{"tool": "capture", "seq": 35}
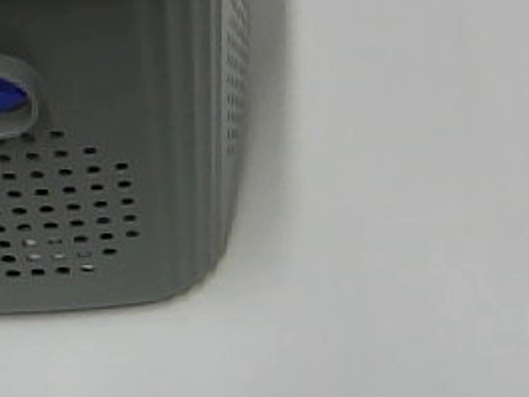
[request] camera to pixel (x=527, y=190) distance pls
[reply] 48.0 cm
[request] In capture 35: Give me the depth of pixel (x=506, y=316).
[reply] 43.1 cm
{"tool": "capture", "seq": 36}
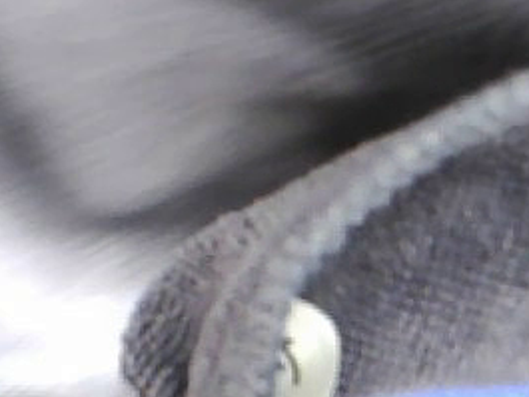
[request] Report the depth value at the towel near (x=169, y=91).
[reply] 14.1 cm
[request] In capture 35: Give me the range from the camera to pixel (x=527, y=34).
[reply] 55.8 cm
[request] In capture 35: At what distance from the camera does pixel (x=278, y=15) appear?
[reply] 57.0 cm
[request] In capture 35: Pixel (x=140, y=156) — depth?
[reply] 35.6 cm
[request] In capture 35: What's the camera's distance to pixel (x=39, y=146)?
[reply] 34.3 cm
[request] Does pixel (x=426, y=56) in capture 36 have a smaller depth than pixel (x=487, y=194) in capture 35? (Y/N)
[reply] Y
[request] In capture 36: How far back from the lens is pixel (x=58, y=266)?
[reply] 15.9 cm
